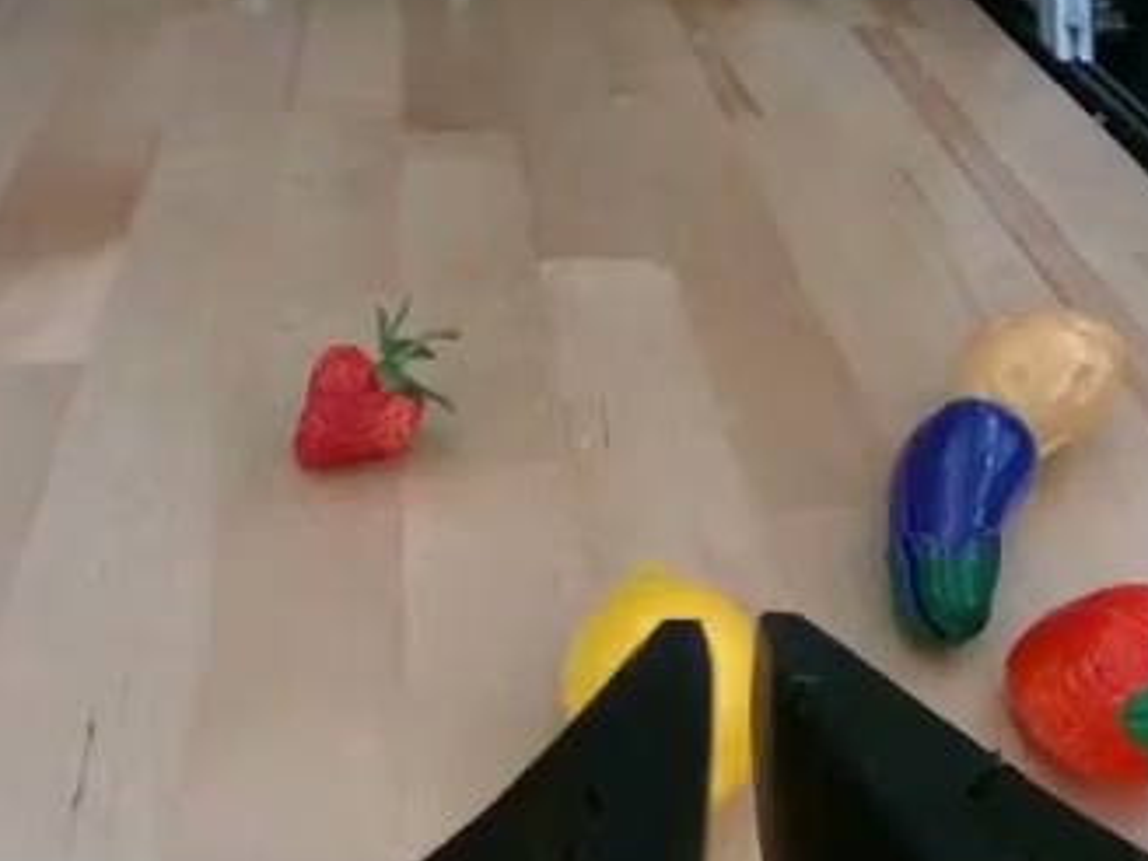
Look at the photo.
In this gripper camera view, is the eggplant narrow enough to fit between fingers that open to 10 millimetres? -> No
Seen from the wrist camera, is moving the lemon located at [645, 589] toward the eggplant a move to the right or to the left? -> Right
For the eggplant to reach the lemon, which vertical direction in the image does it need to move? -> Down
